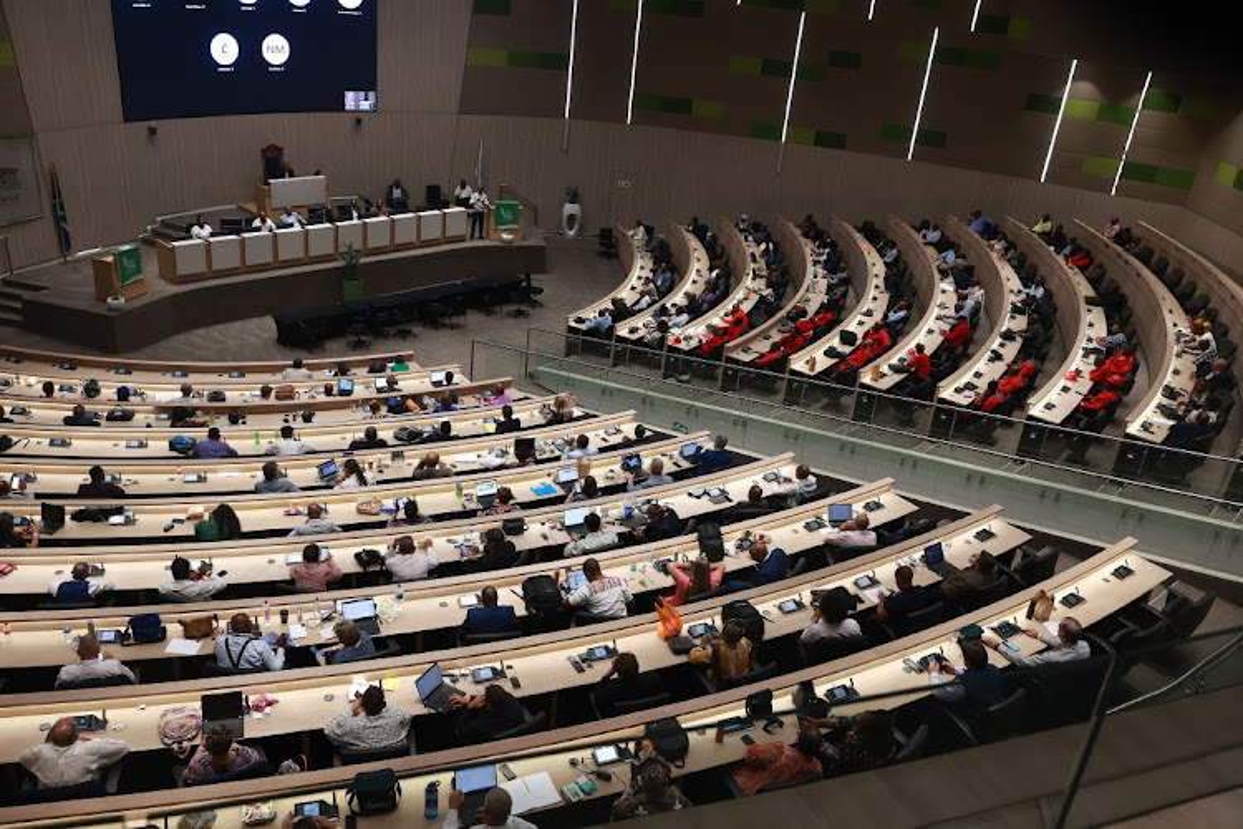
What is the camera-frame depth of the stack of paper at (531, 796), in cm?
386.5
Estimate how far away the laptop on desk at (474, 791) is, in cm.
349.6
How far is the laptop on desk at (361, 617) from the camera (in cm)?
717.2
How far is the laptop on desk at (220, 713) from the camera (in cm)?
580.5
